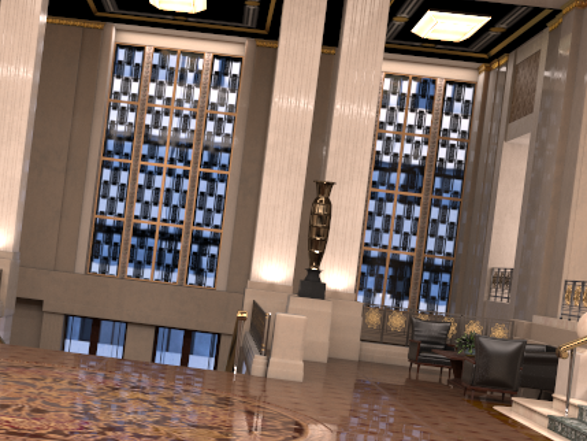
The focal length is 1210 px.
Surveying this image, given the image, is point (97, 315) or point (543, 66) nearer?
point (543, 66)

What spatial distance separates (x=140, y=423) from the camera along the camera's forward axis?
9.54 meters

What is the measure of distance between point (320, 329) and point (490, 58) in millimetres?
10529

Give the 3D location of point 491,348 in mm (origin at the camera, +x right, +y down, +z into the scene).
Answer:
(2463, 1616, 15504)

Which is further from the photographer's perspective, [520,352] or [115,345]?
[115,345]

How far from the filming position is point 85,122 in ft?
88.2

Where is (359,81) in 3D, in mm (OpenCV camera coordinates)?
(1064, -2303, 20500)

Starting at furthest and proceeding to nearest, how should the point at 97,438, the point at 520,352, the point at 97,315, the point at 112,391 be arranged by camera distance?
the point at 97,315
the point at 520,352
the point at 112,391
the point at 97,438

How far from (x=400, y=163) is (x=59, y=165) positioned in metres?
7.71

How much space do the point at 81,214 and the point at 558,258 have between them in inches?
442

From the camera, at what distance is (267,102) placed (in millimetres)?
27147

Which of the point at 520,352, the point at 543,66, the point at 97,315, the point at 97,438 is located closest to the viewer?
the point at 97,438

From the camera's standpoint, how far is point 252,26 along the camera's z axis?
2657 cm

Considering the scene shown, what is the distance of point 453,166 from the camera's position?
27998mm

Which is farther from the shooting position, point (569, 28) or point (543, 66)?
point (543, 66)

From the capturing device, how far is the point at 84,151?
26859mm

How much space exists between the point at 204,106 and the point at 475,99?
240 inches

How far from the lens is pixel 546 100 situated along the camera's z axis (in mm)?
22383

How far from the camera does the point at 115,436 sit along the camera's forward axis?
875cm

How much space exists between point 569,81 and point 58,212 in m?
11.7

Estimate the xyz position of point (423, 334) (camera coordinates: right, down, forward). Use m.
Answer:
(2.03, 1.81, 19.39)

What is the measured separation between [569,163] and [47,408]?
500 inches

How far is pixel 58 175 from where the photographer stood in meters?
26.8
